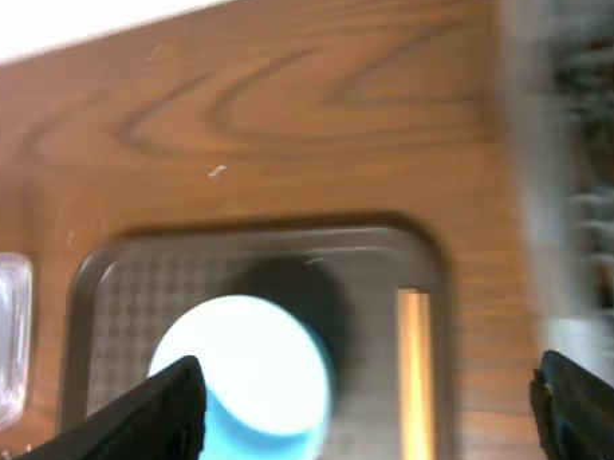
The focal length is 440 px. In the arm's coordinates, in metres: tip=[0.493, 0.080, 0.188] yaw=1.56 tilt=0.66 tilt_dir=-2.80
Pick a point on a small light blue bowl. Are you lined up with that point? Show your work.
Small light blue bowl: at (260, 353)
Going straight down, the gripper lands at: (441, 342)
Error right in the picture ≈ -0.118 m
Error up in the picture ≈ -0.008 m
Picture right, in the arm's axes = (cos(yaw), sin(yaw)) = (cos(1.56), sin(1.56)) = (0.011, 1.000)
Picture up, in the arm's axes = (-sin(yaw), cos(yaw)) = (-1.000, 0.011)
Move = error right * picture right + error up * picture up = -0.118 * (0.011, 1.000) + (-0.008) * (-1.000, 0.011) = (0.007, -0.118) m
New position = tip + move = (0.493, 0.080) + (0.007, -0.118) = (0.500, -0.038) m
Length of the move = sqrt(0.007^2 + (-0.118)^2) = 0.118 m
Lined up (within 0.02 m)? 0.118 >= 0.02, so no
